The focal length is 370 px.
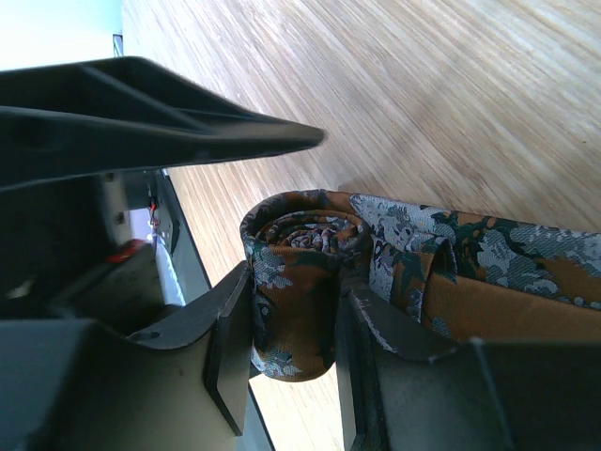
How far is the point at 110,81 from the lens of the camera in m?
0.119

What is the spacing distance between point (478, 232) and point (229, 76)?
0.666ft

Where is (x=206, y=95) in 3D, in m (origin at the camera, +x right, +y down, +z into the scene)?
(-0.035, -0.047, 0.132)

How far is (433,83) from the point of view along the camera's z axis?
11.6 centimetres

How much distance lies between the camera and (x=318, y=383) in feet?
0.703

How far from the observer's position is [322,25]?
0.157 meters

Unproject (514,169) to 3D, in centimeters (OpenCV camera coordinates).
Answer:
(5.8, -1.5, 10.0)

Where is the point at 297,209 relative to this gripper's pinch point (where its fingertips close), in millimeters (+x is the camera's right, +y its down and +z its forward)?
(1, -24, 6)

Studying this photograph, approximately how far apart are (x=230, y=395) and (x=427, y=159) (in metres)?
0.094

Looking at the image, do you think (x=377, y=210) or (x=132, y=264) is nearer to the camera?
(x=377, y=210)

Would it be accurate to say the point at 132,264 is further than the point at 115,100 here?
Yes

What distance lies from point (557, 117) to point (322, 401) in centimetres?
18.7

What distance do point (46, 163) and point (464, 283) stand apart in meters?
0.115

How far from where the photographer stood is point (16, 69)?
0.327 ft

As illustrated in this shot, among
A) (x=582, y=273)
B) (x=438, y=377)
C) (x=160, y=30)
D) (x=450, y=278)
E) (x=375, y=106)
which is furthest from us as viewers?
(x=160, y=30)

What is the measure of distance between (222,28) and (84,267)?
0.180 meters

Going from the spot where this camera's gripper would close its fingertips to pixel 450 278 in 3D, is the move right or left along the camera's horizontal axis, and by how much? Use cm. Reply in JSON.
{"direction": "right", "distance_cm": 4.7}

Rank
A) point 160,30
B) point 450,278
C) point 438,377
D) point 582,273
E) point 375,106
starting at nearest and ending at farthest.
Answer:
point 438,377, point 582,273, point 450,278, point 375,106, point 160,30

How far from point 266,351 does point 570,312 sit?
0.090 meters

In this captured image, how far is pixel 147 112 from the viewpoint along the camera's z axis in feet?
0.384

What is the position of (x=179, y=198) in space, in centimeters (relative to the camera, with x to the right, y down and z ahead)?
(-14.2, -3.1, 42.7)

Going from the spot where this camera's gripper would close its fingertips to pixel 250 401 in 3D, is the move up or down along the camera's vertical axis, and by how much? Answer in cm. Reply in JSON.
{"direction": "down", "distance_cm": 13.8}

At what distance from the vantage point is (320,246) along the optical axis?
136mm

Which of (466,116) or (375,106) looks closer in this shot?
(466,116)

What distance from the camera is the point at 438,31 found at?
0.367 ft

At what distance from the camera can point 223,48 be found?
249 millimetres

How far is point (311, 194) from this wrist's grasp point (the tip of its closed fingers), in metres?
0.033
